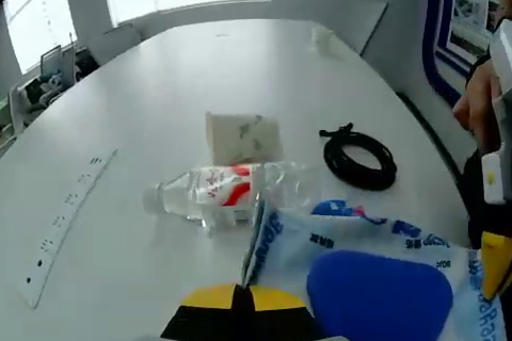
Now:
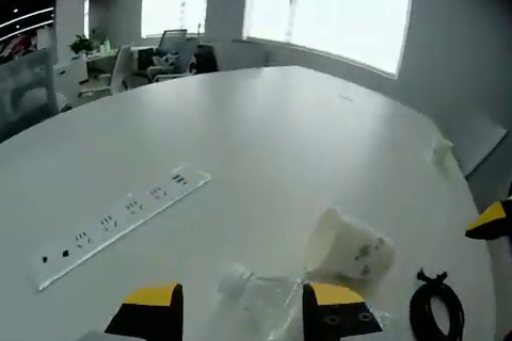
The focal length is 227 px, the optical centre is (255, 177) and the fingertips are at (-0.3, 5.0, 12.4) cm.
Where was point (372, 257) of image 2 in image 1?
[256, 131]
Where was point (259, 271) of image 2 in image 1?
[167, 180]
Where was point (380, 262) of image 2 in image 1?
[266, 133]
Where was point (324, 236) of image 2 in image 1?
[212, 134]
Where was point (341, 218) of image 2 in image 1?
[212, 114]
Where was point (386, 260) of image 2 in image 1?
[272, 130]
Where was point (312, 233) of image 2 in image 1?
[207, 141]
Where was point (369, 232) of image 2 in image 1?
[246, 115]
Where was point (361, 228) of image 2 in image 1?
[235, 114]
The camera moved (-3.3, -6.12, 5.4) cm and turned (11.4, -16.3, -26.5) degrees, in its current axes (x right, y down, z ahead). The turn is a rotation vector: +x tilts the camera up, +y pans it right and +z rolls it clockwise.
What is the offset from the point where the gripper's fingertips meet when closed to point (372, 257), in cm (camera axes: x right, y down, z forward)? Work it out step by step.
Match in image 1: (256, 131)
Lens distortion: too large to triangulate
Estimated depth ≈ 19.3 cm
Right of the camera ≈ 11.6 cm
Down from the camera ≈ 7.9 cm
Offset = (right, down, depth) - fingertips = (11.6, 7.9, 19.3) - (-0.3, 5.0, 12.4) = (11.9, 2.9, 6.9) cm
Is that point where the fingertips would close? no
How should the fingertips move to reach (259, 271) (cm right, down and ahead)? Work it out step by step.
Match in image 1: (167, 180)
Lens distortion: too large to triangulate
Estimated depth ≈ 22.2 cm
Right of the camera ≈ 0.4 cm
Down from the camera ≈ 9.8 cm
Offset = (right, down, depth) - fingertips = (0.4, 9.8, 22.2) - (-0.3, 5.0, 12.4) = (0.7, 4.8, 9.8) cm
Is that point where the fingertips would close? no
